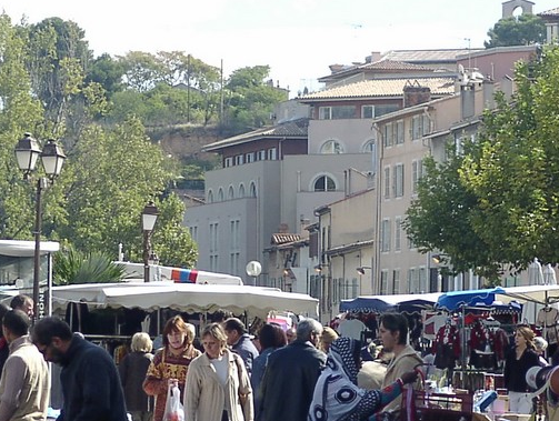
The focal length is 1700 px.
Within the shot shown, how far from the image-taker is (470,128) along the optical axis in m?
72.0

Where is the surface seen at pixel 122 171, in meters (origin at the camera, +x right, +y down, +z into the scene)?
(-7.29, -1.81, 78.74)

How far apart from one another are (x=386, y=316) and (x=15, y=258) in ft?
43.9

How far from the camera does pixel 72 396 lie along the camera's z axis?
10100 mm

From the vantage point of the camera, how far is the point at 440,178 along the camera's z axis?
2279 inches

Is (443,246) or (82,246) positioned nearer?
(443,246)

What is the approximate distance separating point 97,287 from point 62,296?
0.74 m

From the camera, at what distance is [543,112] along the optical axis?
49741 mm

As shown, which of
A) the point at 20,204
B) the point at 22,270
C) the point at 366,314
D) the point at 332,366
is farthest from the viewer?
the point at 20,204

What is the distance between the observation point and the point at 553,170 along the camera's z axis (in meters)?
49.4

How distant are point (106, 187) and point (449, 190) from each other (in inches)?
982

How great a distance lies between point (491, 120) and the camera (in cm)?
5638

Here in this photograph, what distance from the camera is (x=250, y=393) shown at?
557 inches

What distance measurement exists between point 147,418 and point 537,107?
103 feet

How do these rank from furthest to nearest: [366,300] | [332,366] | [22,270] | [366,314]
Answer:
1. [366,314]
2. [366,300]
3. [22,270]
4. [332,366]

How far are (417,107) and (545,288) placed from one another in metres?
45.5

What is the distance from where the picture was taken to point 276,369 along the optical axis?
1340 cm

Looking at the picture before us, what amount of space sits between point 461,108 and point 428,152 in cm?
337

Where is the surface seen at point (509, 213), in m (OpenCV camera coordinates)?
(6.70, 0.10, 49.56)

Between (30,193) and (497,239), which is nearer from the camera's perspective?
(497,239)

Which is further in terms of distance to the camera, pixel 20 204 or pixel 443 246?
pixel 20 204

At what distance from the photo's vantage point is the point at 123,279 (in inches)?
1485

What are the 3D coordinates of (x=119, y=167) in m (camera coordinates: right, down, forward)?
(-7.45, -2.02, 78.74)
